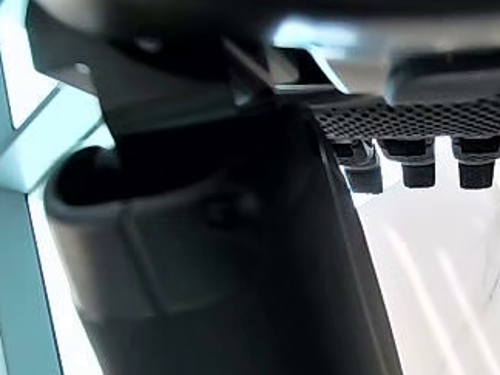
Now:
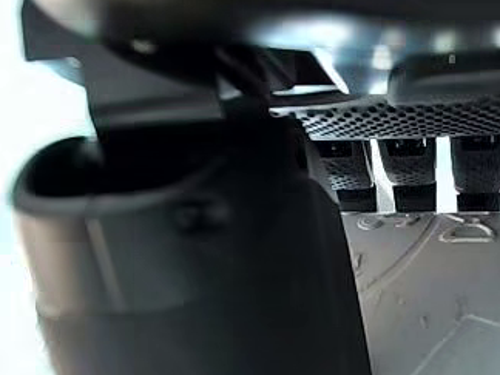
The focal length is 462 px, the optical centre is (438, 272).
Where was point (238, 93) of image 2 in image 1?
on the gripper
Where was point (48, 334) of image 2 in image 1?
on the gripper
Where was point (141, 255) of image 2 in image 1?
on the gripper
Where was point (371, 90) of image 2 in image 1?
on the gripper
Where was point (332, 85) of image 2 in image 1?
on the gripper
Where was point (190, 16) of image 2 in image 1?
on the gripper
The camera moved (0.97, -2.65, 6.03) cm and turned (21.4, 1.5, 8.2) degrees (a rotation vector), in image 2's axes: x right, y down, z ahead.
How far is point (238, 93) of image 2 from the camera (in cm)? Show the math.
In image 1: it moves with the camera, so can't triangulate
Depth ≈ 5.1 cm
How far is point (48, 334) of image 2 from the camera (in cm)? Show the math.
In image 1: it moves with the camera, so can't triangulate
Depth ≈ 4.8 cm
